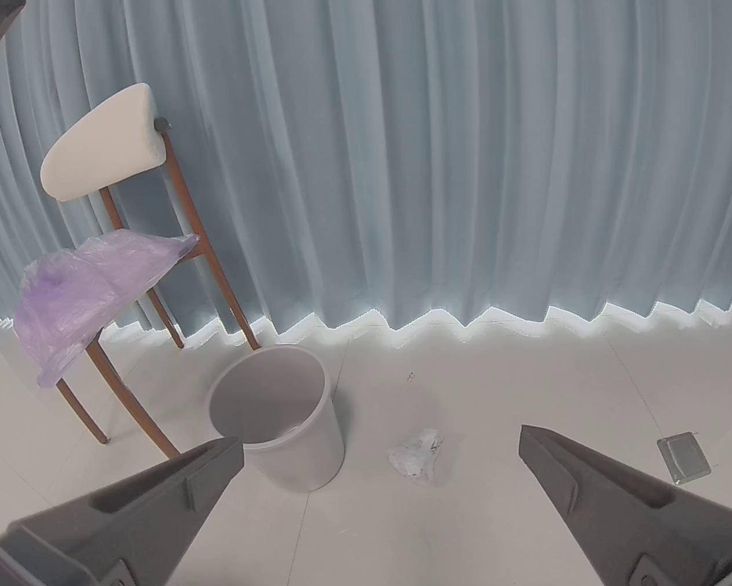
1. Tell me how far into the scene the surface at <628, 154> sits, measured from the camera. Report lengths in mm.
About 504 mm
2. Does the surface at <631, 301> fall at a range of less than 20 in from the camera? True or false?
False
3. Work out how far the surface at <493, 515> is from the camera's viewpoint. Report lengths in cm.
About 43.5 cm
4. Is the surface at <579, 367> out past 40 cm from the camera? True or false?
True
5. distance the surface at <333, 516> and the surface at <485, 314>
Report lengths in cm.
About 68.6 cm
